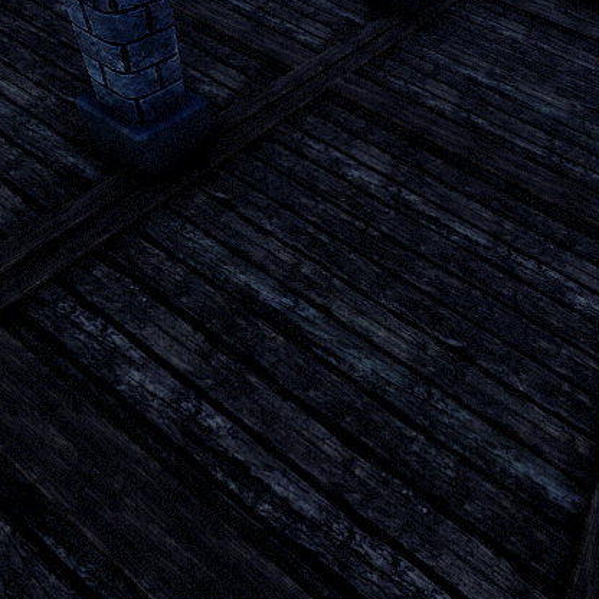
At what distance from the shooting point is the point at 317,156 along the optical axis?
10.2ft

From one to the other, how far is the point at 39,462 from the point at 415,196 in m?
2.39

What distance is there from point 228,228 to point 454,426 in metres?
1.62

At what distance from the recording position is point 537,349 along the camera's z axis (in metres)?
2.40

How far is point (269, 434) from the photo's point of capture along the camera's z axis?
213 centimetres

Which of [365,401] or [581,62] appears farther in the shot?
[581,62]

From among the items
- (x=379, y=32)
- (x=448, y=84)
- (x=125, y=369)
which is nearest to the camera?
(x=125, y=369)

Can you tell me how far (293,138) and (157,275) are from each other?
139 cm

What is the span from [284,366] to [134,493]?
763 millimetres

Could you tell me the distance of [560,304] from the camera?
255 cm

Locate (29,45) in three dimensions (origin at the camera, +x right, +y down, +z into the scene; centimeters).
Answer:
(-204, -196, 357)

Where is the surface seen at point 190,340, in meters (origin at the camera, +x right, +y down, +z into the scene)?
(-0.51, 0.18, 2.35)

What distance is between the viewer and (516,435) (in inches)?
85.1

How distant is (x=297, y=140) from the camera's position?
3195 millimetres

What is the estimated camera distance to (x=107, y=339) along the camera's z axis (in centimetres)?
234

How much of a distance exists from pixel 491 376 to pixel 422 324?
1.41ft

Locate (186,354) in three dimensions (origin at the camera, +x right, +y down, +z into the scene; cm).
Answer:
(-51, 24, 231)

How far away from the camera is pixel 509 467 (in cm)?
208

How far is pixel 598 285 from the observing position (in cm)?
264

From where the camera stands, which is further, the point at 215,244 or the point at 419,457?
the point at 215,244

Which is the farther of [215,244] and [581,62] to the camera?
[581,62]

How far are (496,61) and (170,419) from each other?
4174mm

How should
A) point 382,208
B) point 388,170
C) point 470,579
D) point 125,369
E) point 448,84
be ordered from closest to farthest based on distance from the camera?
point 470,579 < point 125,369 < point 382,208 < point 388,170 < point 448,84
